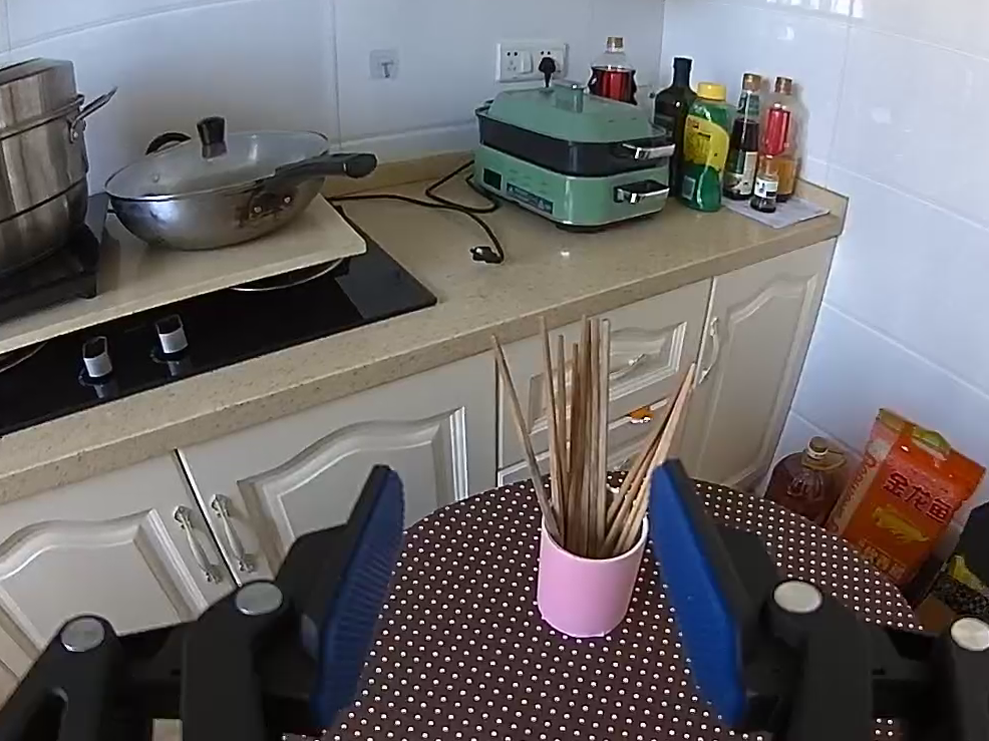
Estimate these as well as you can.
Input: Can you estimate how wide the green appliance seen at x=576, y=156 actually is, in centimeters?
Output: 33.3 cm.
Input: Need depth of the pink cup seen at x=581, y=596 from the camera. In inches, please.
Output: 17.1 in.
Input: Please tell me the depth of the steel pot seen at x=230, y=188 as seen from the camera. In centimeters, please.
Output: 63.4 cm.
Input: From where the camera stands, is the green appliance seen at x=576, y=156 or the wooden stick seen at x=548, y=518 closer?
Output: The wooden stick.
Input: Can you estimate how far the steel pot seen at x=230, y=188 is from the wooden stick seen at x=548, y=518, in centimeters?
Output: 49.8 cm.
